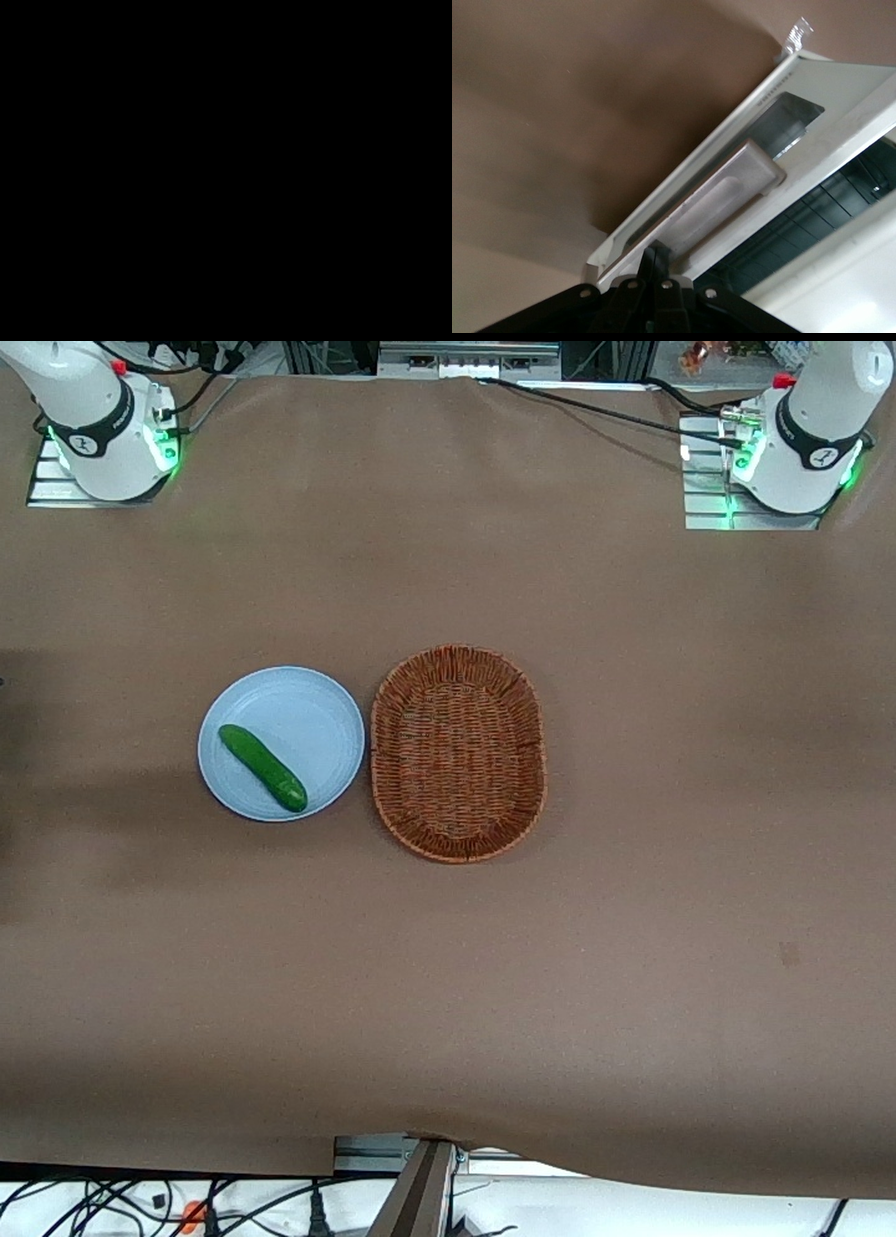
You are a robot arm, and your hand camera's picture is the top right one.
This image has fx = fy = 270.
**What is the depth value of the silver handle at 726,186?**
Roughly 18.9 centimeters

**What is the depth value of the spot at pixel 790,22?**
Roughly 26.6 centimeters

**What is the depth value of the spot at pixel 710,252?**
Roughly 19.4 centimeters

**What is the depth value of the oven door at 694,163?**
Roughly 30.3 centimeters

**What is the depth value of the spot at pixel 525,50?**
Roughly 23.2 centimeters

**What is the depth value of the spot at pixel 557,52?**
Roughly 23.8 centimeters

